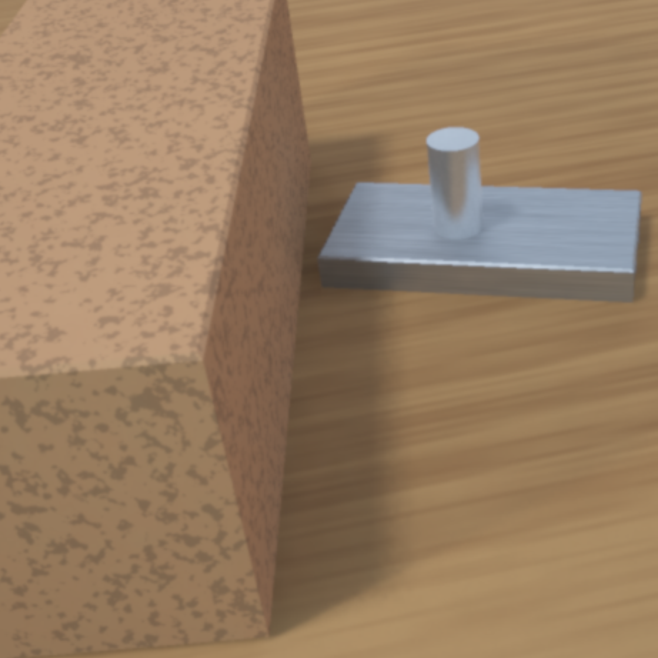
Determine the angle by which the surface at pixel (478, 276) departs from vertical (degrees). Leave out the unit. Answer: 0
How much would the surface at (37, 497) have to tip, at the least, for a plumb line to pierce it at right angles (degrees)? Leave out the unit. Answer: 90
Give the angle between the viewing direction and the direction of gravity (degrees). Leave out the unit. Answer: 55
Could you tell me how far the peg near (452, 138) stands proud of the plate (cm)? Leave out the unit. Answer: 2.2
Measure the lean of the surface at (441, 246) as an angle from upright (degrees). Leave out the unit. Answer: 90
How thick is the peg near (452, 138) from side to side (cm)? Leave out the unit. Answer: 1.1
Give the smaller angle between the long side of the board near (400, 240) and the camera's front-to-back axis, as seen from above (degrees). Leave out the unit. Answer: 70
